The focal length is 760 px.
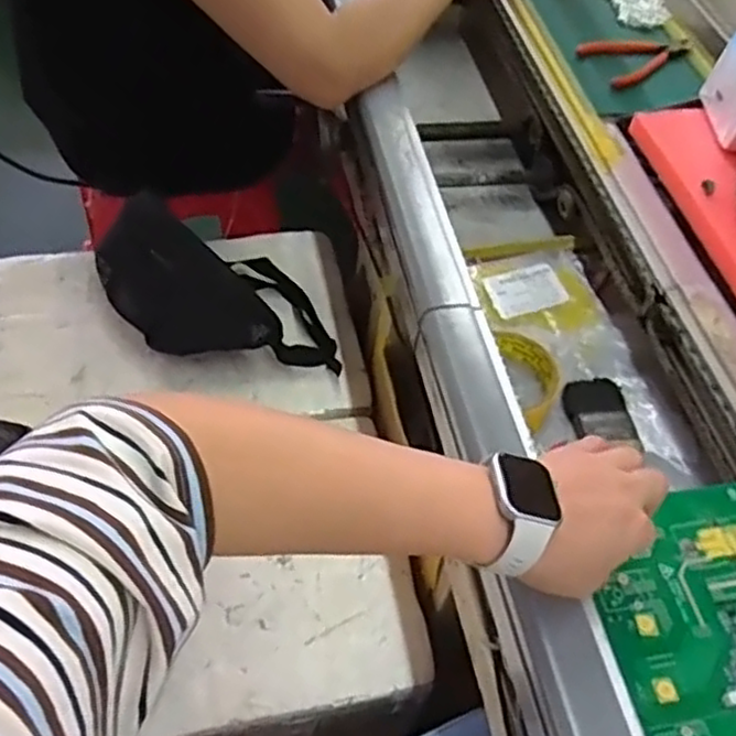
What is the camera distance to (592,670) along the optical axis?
431 mm

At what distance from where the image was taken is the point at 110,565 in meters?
0.282

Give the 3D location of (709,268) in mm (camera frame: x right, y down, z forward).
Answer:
(285, -83, 635)

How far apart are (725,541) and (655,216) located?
30.5cm

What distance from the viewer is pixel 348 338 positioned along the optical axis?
87.3 cm

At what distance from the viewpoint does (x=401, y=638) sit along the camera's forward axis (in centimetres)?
66.8

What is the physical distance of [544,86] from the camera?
32.02 inches

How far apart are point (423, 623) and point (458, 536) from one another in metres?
0.337

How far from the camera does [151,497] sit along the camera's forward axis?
32.2cm

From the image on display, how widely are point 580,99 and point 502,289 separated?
0.222m

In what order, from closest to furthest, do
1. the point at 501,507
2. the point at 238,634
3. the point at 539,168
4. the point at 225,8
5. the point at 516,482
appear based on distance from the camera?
the point at 501,507 < the point at 516,482 < the point at 238,634 < the point at 225,8 < the point at 539,168

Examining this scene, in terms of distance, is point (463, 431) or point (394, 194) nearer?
point (463, 431)

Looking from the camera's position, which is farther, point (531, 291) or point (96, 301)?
point (96, 301)

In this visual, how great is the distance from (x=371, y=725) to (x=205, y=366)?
1.321ft

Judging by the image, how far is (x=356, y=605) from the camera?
68.2 centimetres

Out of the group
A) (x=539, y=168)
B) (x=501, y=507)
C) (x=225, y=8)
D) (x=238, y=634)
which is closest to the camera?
(x=501, y=507)

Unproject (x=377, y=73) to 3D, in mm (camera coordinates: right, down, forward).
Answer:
(9, -294, 756)

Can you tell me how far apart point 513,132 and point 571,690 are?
668 mm

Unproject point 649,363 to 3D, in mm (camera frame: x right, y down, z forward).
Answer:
(254, -4, 684)

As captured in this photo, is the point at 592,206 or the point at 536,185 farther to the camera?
the point at 536,185

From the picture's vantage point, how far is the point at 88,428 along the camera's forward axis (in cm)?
32.5

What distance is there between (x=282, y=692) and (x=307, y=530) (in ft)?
1.071

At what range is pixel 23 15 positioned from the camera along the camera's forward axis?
832 mm
